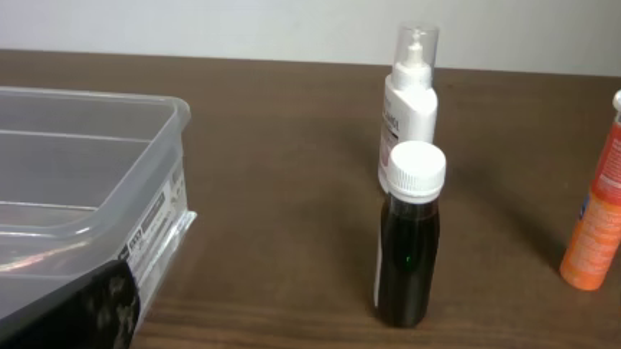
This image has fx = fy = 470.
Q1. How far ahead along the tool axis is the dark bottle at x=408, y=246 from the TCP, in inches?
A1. 4.9 in

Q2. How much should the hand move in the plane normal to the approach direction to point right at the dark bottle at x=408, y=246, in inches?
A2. right 1.0 in / down 3.7 in

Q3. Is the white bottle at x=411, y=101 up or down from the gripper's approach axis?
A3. down

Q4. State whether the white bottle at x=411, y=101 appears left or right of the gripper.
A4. right

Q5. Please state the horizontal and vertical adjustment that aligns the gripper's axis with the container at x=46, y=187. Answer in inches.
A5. left 9.2 in / down 4.7 in

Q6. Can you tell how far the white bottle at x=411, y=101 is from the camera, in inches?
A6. 13.3 in

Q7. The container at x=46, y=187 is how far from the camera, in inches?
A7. 13.5 in

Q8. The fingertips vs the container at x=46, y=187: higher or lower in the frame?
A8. lower

